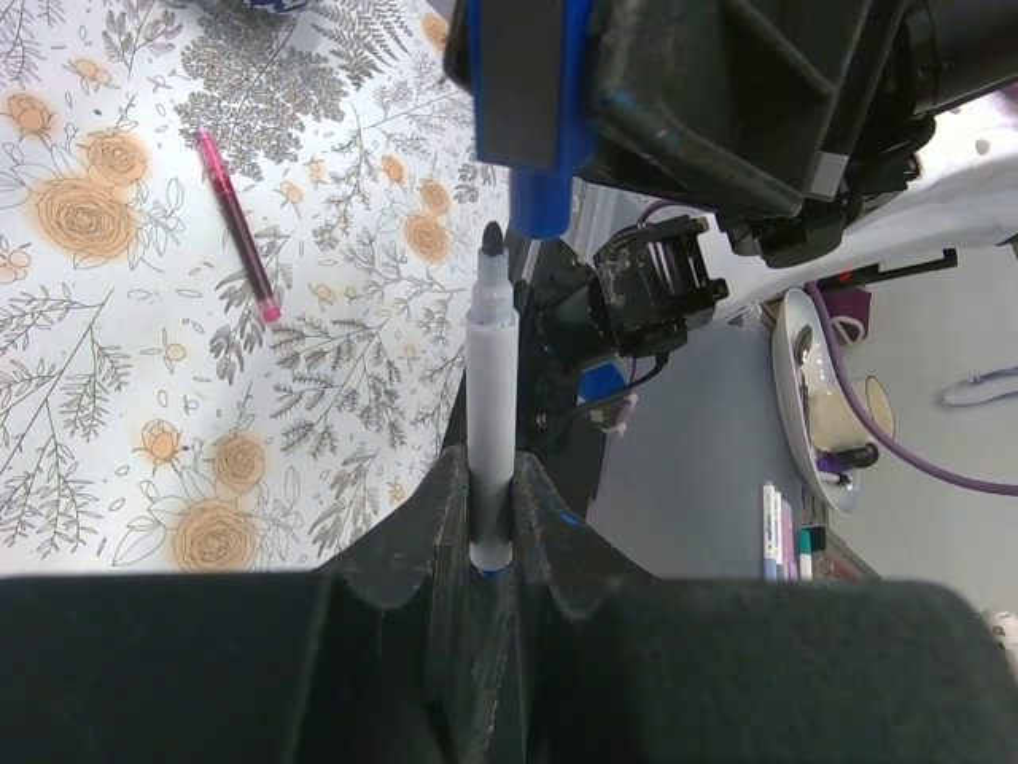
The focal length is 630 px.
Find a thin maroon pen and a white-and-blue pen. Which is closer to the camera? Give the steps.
Thin maroon pen: at (271, 309), depth ~ 35.3 cm
White-and-blue pen: at (493, 319), depth ~ 10.5 cm
Comparison: 10.5 < 35.3
Closer to the camera: white-and-blue pen
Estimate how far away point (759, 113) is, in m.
0.11
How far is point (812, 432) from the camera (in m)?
0.83
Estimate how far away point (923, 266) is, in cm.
172.2
